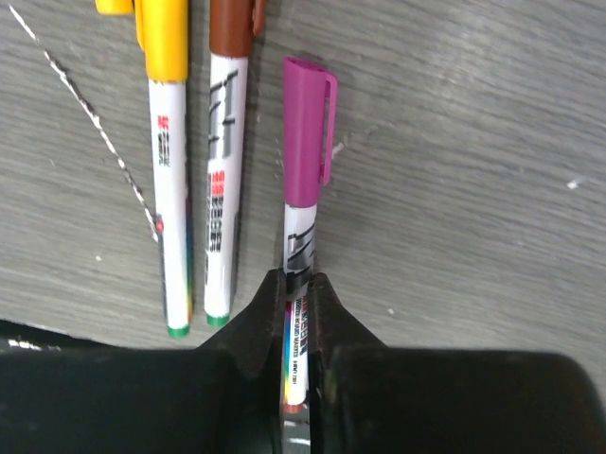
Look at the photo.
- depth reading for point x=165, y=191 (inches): 5.0
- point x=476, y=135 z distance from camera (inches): 5.0
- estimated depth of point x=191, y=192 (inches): 5.4
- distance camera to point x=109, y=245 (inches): 6.0
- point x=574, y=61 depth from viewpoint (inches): 4.5
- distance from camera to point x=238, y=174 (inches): 5.0
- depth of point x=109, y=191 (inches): 5.5
